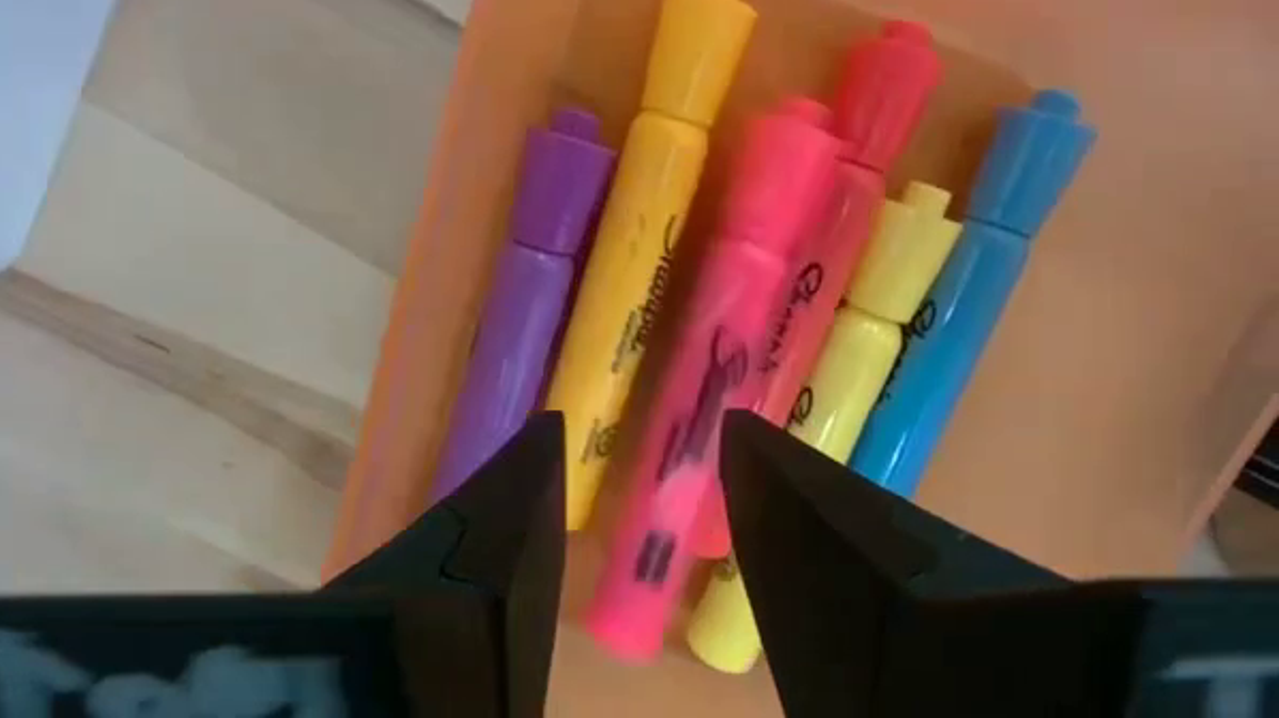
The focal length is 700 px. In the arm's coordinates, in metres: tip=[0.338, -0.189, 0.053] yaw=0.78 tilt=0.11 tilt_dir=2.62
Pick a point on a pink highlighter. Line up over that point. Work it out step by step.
Pink highlighter: pixel (734, 366)
Spot straight below the gripper: (644, 368)
Offset right in the picture ≈ 0.018 m
Offset up in the picture ≈ 0.002 m
Picture right, in the arm's axes = (cos(yaw), sin(yaw)) = (cos(0.78), sin(0.78)) = (0.711, 0.703)
Picture up, in the arm's axes = (-sin(yaw), cos(yaw)) = (-0.703, 0.711)
Move = offset right × picture right + offset up × picture up = 0.018 × (0.711, 0.703) + 0.002 × (-0.703, 0.711) = (0.011, 0.014) m
Goal = tip + move = (0.338, -0.189) + (0.011, 0.014) = (0.349, -0.175) m
Distance to move = √(0.011² + 0.014²) = 0.018 m
Lined up before moving (within 0.02 m)? 0.018 < 0.02, so yes
